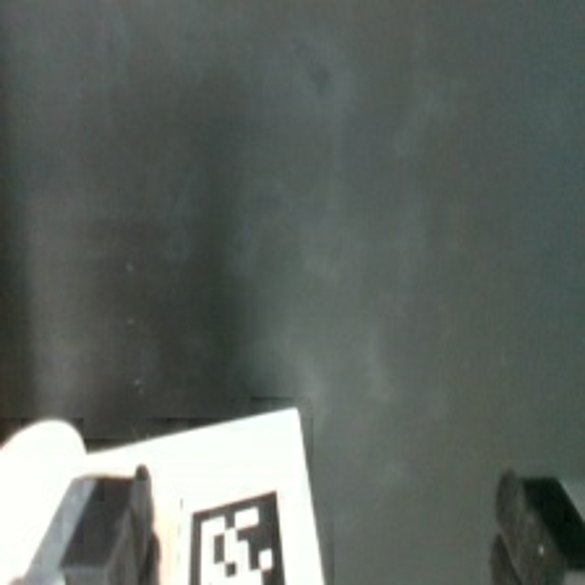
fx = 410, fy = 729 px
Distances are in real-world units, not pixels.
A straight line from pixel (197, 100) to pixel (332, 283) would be 6.4 cm long.
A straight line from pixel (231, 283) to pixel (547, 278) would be 13.6 cm long.
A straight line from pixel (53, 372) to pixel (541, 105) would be 19.3 cm long.
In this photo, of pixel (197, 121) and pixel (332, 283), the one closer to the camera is pixel (197, 121).
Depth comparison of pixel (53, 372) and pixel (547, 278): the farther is pixel (547, 278).
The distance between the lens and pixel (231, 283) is 15.7 cm.
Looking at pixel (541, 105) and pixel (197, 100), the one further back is pixel (541, 105).
